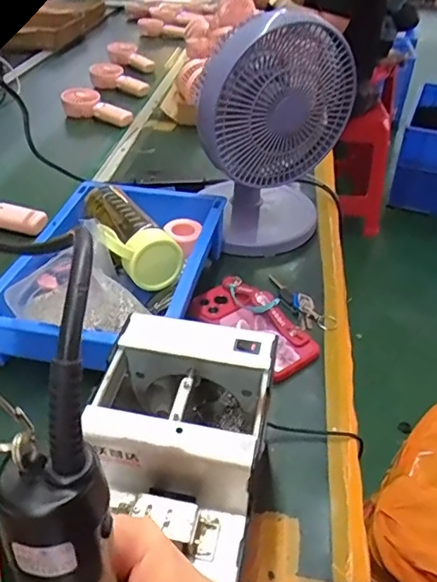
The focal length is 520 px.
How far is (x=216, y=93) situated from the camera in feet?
1.96

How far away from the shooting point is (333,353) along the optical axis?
597 mm

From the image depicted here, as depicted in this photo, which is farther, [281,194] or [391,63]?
[391,63]

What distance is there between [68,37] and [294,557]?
1.54 metres

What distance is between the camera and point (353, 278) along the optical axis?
179.6cm

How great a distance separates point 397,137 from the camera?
6.680 feet

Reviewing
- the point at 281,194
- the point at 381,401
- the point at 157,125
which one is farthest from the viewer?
the point at 381,401

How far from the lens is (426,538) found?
61.2cm

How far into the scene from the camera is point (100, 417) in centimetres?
35.5

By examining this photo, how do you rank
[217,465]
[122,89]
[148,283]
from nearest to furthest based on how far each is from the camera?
[217,465] → [148,283] → [122,89]

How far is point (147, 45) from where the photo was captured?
1.68 metres

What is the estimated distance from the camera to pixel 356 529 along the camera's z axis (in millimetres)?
441

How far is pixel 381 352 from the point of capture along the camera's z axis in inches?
62.89

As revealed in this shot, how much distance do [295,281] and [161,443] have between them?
434mm

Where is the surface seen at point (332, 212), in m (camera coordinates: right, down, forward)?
(0.184, -0.126, 0.836)

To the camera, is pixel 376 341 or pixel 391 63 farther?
pixel 391 63

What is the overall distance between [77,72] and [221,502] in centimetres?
156.5

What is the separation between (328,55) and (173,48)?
3.827 feet

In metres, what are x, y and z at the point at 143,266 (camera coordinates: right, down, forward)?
(-0.085, -0.028, 0.590)

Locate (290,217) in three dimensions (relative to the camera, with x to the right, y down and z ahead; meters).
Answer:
(0.109, -0.110, 0.782)

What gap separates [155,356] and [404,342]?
142.8 centimetres

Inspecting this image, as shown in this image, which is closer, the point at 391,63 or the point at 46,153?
the point at 46,153

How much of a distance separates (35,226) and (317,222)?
43.1cm
